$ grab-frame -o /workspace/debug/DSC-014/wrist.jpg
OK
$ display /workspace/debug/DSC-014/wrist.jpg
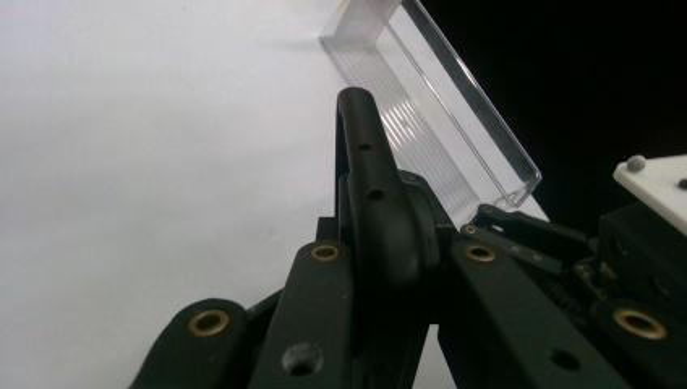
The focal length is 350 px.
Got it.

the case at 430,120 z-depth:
43 cm
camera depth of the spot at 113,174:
20 cm
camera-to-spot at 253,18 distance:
33 cm
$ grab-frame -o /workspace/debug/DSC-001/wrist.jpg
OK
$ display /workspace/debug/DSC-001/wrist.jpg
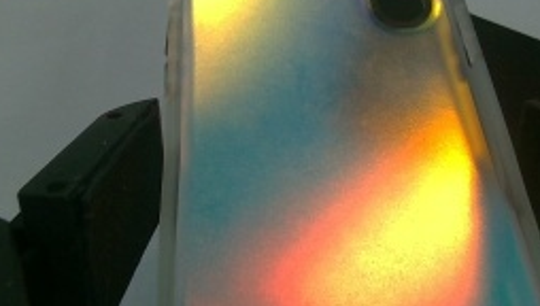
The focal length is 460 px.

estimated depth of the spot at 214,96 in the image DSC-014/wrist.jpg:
26 cm
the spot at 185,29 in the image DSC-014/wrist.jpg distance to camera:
28 cm
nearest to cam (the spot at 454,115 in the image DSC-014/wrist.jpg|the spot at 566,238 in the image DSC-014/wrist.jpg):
the spot at 566,238 in the image DSC-014/wrist.jpg
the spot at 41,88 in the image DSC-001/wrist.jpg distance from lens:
17 cm
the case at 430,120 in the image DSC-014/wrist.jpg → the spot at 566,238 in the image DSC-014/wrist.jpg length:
28 cm
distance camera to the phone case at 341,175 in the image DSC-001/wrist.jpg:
9 cm
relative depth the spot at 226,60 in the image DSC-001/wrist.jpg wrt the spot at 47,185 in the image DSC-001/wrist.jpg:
3 cm
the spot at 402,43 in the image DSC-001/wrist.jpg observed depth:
10 cm
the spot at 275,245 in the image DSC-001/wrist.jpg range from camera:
8 cm
